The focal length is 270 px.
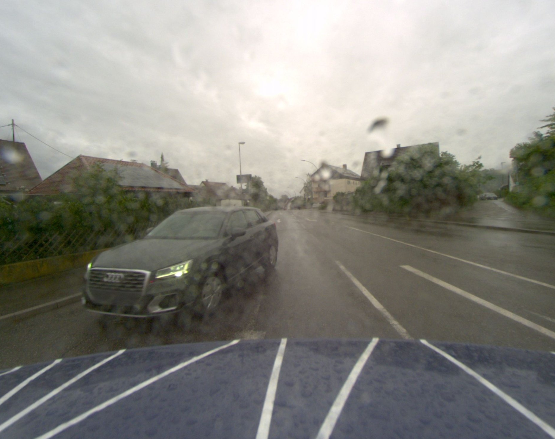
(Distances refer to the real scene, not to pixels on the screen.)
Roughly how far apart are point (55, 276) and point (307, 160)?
161ft

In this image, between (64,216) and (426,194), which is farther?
(426,194)

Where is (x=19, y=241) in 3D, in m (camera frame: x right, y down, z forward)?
(-5.58, 0.46, 6.08)

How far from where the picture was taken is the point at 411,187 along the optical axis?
2093cm

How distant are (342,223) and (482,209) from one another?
449 inches

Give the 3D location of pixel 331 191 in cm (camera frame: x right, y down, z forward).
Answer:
(1416, -735, 6865)

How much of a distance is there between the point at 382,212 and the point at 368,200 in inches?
115

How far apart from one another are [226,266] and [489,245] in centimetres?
921

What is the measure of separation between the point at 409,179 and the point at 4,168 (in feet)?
110

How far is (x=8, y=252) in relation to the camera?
5.94m

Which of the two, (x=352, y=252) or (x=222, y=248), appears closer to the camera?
(x=222, y=248)

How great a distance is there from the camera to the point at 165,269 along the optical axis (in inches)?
137

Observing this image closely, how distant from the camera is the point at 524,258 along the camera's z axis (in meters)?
7.07

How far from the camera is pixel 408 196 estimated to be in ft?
71.2

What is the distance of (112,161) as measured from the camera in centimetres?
1961

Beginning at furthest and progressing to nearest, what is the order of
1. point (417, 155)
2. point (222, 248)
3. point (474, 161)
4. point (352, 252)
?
point (474, 161) > point (417, 155) > point (352, 252) > point (222, 248)

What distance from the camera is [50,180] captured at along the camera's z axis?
18.1 metres

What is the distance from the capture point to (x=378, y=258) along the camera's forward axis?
760cm

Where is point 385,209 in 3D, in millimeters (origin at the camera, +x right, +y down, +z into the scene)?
(10007, -916, 24634)

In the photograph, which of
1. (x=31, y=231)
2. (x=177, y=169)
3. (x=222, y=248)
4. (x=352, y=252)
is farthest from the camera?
(x=177, y=169)

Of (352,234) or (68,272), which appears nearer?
(68,272)

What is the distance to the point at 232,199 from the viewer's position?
3704 centimetres

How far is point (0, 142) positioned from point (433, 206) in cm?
3749
